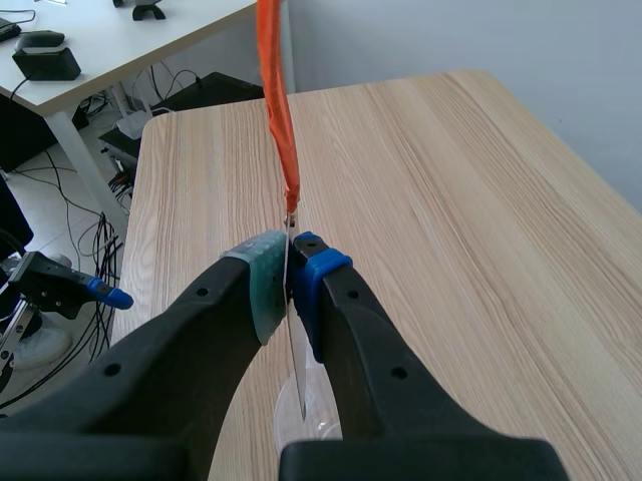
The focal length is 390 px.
[request] If you measured straight from the spot at (130, 174) to the spot at (118, 206) with a ruler, what would you get? Reply in plain English.
[reply] My estimate is 7.1 inches.
[request] Judging from the image, how far is the desk @ (131, 45) from the spot at (585, 267)? Reply in plain English. If it isn't there, say 'N/A'.
[reply] Close to 36.3 inches.
[request] Which of the spot at (155, 81) and the spot at (207, 83) is the camera farther from? Reply in plain English.
[reply] The spot at (155, 81) sits farther back.
